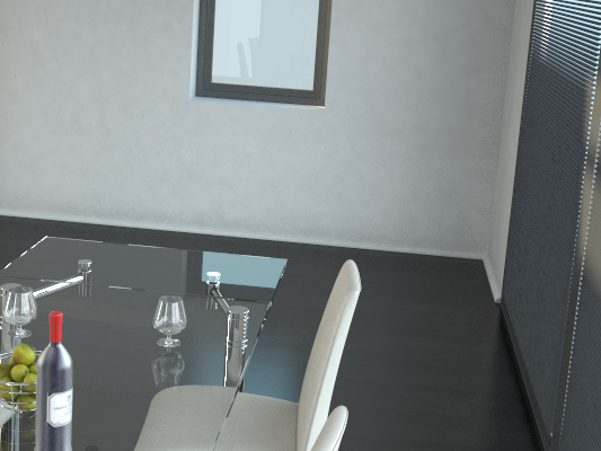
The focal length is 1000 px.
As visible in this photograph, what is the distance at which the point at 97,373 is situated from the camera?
2649 millimetres

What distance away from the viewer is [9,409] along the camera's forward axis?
2.36 metres

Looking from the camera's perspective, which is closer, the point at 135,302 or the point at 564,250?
the point at 135,302

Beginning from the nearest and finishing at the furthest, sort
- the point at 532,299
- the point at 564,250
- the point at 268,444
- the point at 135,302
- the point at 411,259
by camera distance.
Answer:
the point at 268,444
the point at 135,302
the point at 564,250
the point at 532,299
the point at 411,259

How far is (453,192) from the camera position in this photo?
6.57 meters

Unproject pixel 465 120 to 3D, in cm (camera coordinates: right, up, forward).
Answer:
(106, 68, 644)

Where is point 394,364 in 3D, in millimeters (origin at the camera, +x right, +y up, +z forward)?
(442, -655, 4790)

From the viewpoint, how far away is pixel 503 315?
5591 mm

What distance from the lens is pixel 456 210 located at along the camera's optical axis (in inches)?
260

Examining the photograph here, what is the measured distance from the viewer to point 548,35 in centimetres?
472

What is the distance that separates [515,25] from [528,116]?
110cm

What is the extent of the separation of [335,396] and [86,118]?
3146 mm

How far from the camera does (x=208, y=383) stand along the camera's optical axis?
8.65 feet

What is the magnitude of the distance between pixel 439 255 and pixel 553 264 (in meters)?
2.51

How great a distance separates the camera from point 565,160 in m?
4.08

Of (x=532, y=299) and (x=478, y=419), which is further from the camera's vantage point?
(x=532, y=299)

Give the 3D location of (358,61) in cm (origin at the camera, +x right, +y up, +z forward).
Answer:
(37, 106, 642)

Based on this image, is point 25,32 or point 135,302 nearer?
point 135,302

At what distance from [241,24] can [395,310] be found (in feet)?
7.59

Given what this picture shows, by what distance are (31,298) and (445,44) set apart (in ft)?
13.5

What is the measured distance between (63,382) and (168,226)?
468cm

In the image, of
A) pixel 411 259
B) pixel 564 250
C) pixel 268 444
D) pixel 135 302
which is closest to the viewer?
pixel 268 444

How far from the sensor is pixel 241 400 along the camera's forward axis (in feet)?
10.3
